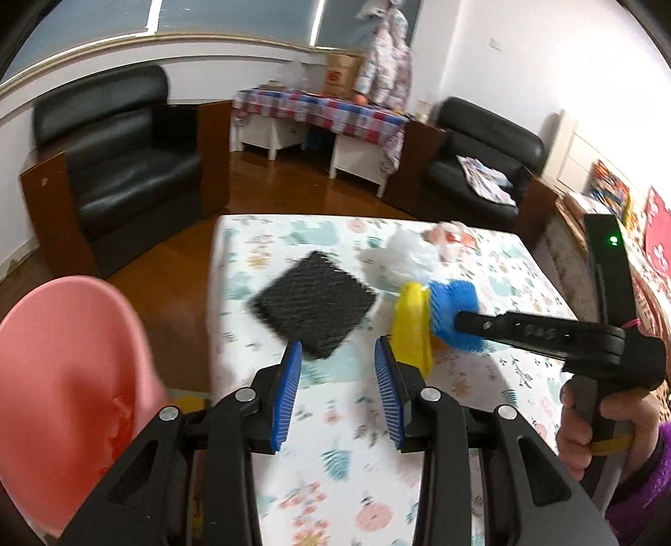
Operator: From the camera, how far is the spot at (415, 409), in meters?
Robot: 0.073
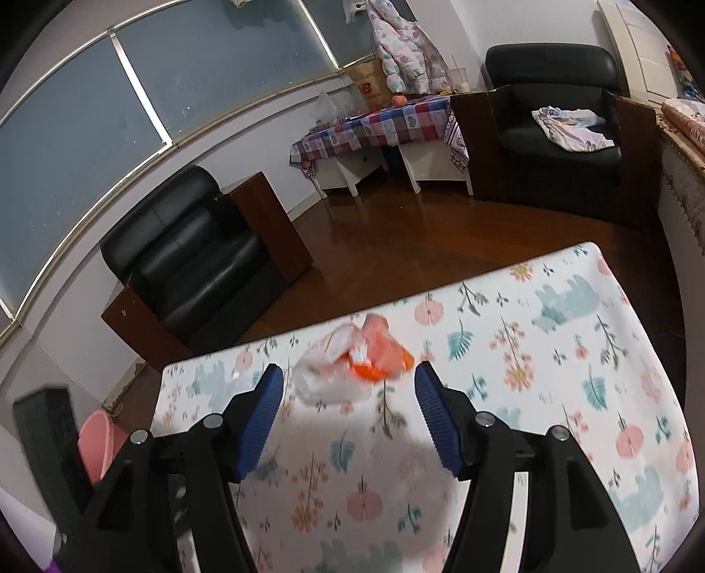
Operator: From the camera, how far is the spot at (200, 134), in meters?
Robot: 1.284
